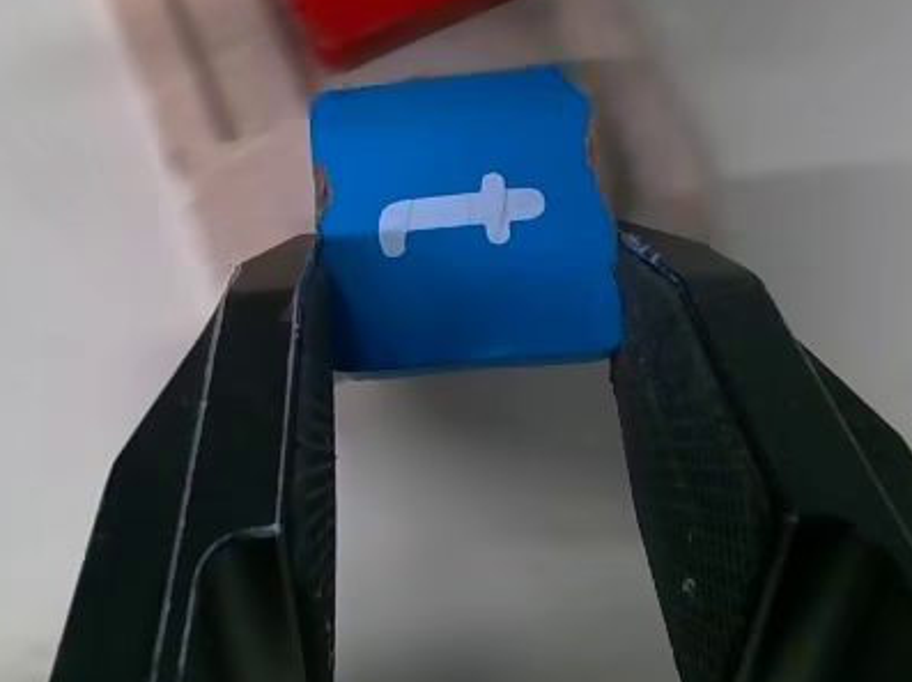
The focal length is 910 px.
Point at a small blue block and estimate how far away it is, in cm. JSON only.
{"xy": [467, 235], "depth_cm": 9.2}
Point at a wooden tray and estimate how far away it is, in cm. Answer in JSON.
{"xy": [228, 79], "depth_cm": 13.0}
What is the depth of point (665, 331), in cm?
7.7
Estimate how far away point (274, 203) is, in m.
0.127
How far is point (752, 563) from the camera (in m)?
0.062
